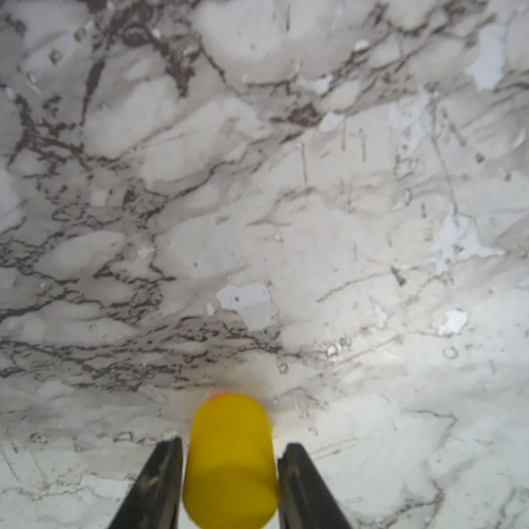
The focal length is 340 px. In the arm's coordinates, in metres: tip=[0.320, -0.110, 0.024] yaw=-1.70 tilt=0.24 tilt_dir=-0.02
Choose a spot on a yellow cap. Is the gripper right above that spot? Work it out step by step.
Yellow cap: pixel (229, 484)
Going straight down, the gripper lands at: (226, 455)
Error right in the picture ≈ 0.001 m
Error up in the picture ≈ 0.003 m
Picture right, in the arm's axes = (cos(yaw), sin(yaw)) = (cos(-1.70), sin(-1.70)) = (-0.129, -0.992)
Picture up, in the arm's axes = (-sin(yaw), cos(yaw)) = (0.992, -0.129)
Move = error right × picture right + error up × picture up = 0.001 × (-0.129, -0.992) + 0.003 × (0.992, -0.129) = (0.003, -0.001) m
Goal = tip + move = (0.320, -0.110) + (0.003, -0.001) = (0.323, -0.111) m
Distance to move = √(0.003² + (-0.001)²) = 0.003 m
Lined up (within 0.02 m)? 0.003 < 0.02, so yes
